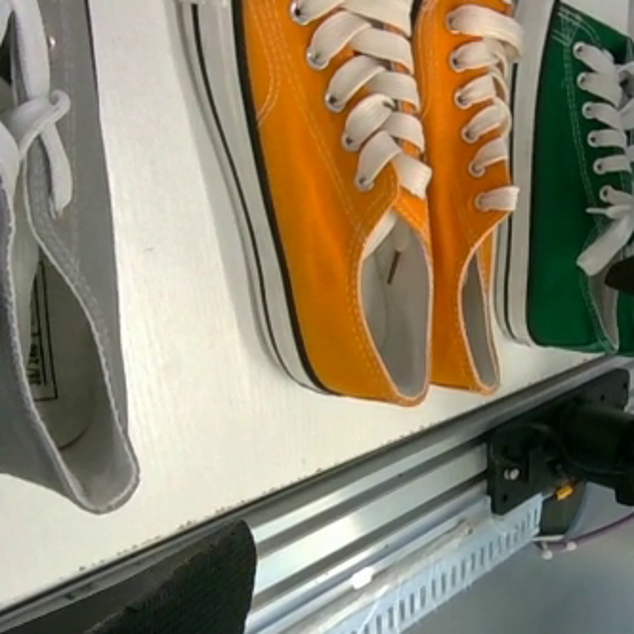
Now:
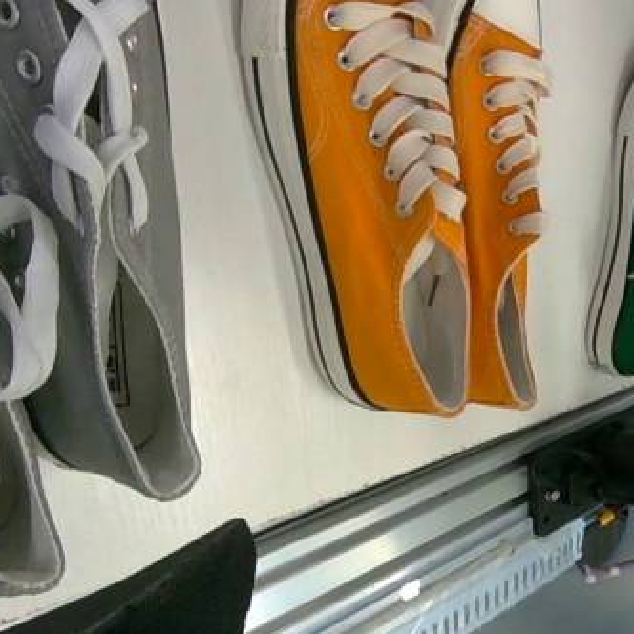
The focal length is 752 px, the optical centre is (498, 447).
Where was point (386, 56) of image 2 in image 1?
[344, 9]
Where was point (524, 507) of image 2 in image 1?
[482, 485]
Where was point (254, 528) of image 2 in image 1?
[200, 520]
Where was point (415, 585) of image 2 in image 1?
[368, 571]
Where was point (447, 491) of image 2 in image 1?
[404, 473]
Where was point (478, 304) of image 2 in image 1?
[441, 284]
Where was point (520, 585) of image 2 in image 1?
[477, 564]
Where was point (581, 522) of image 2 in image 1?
[539, 497]
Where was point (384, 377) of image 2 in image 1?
[341, 363]
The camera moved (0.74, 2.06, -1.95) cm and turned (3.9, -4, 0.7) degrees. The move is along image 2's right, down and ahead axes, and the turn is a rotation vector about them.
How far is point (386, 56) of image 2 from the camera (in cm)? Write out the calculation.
In image 1: (344, 9)
Lens distortion: small
With the camera's turn undone = (344, 9) rotated by (-3.9, 4, -0.7) degrees = (398, 81)
Parallax in y = 81 - 56 = 25 px
Pixels from centre = 81 - 447 = -366 px
Depth = (focal length * move down - pixels from centre * move ahead) / parallax = (752 * 2.06 - (-366) * (-1.95)) / 25 = (1549.12 - 713.7) / 25 = 835.42 / 25 = 33.4 cm
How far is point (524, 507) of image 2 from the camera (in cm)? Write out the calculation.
In image 1: (482, 485)
Lens distortion: small
With the camera's turn undone = (482, 485) rotated by (-3.9, 4, -0.7) degrees = (535, 537)
Parallax in y = 537 - 507 = 30 px
Pixels from centre = 537 - 447 = 90 px
Depth = (focal length * move down - pixels from centre * move ahead) / parallax = (752 * 2.06 - 90 * (-1.95)) / 30 = (1549.12 - (-175.5)) / 30 = 1724.62 / 30 = 57.5 cm
